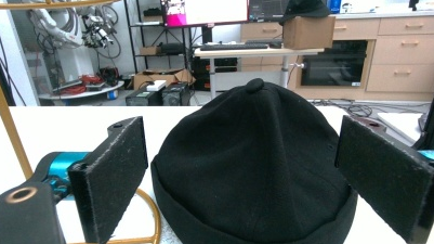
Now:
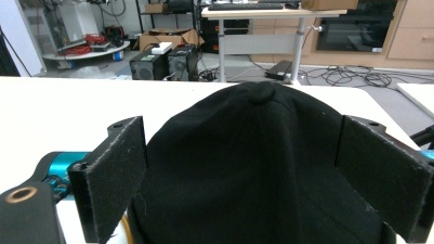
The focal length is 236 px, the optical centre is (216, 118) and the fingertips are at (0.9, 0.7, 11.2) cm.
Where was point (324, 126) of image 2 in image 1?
[300, 109]
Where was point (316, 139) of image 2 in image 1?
[295, 118]
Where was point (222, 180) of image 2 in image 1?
[228, 150]
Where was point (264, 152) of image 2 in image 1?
[259, 124]
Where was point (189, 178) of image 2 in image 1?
[203, 154]
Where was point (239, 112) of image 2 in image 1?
[239, 100]
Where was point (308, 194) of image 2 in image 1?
[293, 157]
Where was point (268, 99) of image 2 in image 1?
[260, 88]
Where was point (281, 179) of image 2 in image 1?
[272, 140]
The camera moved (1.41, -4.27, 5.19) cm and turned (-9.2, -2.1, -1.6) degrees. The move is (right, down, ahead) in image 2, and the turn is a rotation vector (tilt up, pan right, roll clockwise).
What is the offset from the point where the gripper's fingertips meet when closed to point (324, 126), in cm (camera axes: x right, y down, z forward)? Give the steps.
Match in image 1: (300, 109)
Lens distortion: small
With the camera's turn undone = (300, 109) rotated by (9.2, 2.1, 1.6) degrees = (312, 73)
Parallax in y = 73 − 126 = -53 px
Pixels from centre = 73 − 118 = -45 px
Depth = (focal length × move down − pixels from centre × move ahead) / parallax = (236 × (-4.27) − (-45) × 5.19) / (-53) = (-1007.72 − (-233.55)) / (-53) = -774.17 / (-53) = 14.6 cm
Right of the camera = (x − centre x) × depth / focal length = (324 − 216) × 14.6 / 236 = 6.7 cm
Down from the camera = (y − centre y) × depth / focal length = (126 − 118) × 14.6 / 236 = 0.5 cm
Offset = (right, down, depth) − fingertips = (6.7, 0.5, 14.6) − (0.9, 0.7, 11.2) = (5.8, -0.2, 3.4) cm
Would closing now pinch that exact spot? no
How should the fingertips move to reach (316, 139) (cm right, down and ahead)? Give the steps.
Match in image 1: (295, 118)
Lens distortion: small
With the camera's turn undone = (295, 118) rotated by (9.2, 2.1, 1.6) degrees = (306, 82)
Parallax in y = 82 − 139 = -57 px
Pixels from centre = 82 − 118 = -36 px
Depth = (focal length × move down − pixels from centre × move ahead) / parallax = (236 × (-4.27) − (-36) × 5.19) / (-57) = (-1007.72 − (-186.84)) / (-57) = -820.88 / (-57) = 14.4 cm
Right of the camera = (x − centre x) × depth / focal length = (316 − 216) × 14.4 / 236 = 6.1 cm
Down from the camera = (y − centre y) × depth / focal length = (139 − 118) × 14.4 / 236 = 1.3 cm
Offset = (right, down, depth) − fingertips = (6.1, 1.3, 14.4) − (0.9, 0.7, 11.2) = (5.2, 0.6, 3.2) cm
Would closing now pinch that exact spot? no
